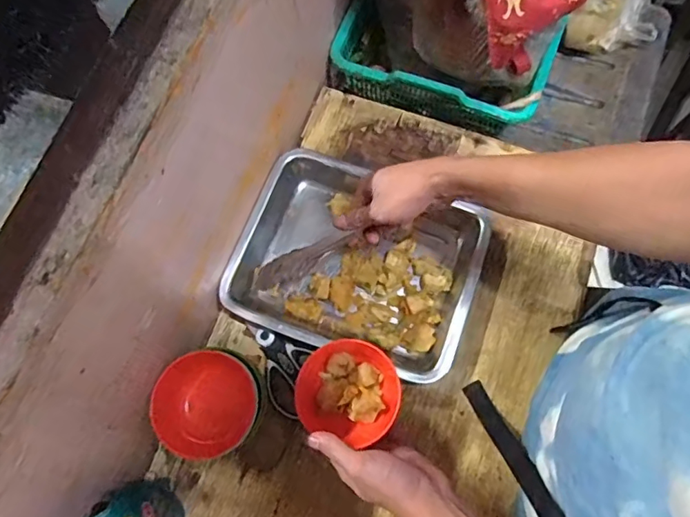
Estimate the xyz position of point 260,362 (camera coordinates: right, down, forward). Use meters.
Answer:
(-0.107, 0.132, 0.636)

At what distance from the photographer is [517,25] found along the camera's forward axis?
22.37 inches

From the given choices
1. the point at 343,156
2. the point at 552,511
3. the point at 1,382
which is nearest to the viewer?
the point at 1,382

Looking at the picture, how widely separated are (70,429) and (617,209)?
0.484 metres

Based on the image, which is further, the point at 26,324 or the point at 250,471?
the point at 250,471

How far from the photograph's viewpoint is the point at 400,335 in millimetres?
633

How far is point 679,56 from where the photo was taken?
1.656m

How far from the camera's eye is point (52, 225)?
0.344 meters

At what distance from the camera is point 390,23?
0.748 meters

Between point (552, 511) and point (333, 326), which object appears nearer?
point (552, 511)

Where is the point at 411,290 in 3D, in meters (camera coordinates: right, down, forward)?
(0.086, 0.041, 0.647)

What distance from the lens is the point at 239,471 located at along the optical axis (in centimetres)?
60.7

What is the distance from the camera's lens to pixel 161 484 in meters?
0.605

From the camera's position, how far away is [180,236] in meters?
0.507

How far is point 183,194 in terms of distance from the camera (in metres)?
0.490

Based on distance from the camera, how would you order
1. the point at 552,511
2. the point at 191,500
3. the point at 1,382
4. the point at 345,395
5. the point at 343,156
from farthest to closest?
the point at 343,156 > the point at 191,500 > the point at 345,395 > the point at 552,511 > the point at 1,382

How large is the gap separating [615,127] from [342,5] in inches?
18.51

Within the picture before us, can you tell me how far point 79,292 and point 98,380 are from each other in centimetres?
10.3

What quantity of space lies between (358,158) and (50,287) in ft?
1.580

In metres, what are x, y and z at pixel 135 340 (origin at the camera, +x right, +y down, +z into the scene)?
(-0.196, 0.076, 0.471)

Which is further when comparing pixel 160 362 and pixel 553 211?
pixel 160 362

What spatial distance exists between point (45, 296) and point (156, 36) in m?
0.211

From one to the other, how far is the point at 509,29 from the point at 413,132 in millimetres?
198
